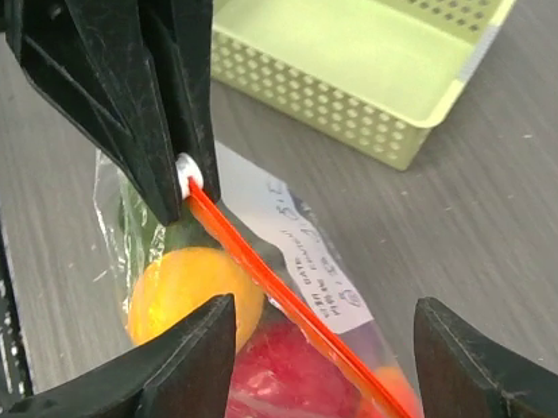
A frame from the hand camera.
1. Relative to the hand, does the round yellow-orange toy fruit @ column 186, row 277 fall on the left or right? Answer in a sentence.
Relative to my fingers, the round yellow-orange toy fruit @ column 186, row 277 is on my left.
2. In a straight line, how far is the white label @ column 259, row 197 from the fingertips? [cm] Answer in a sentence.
The Euclidean distance from the gripper fingertips to the white label @ column 259, row 197 is 11.2cm.
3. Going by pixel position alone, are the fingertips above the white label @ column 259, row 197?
No.
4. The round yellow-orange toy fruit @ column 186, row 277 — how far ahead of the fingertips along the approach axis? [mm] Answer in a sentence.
For the fingertips to be even with the round yellow-orange toy fruit @ column 186, row 277, the arm must advance 48mm.
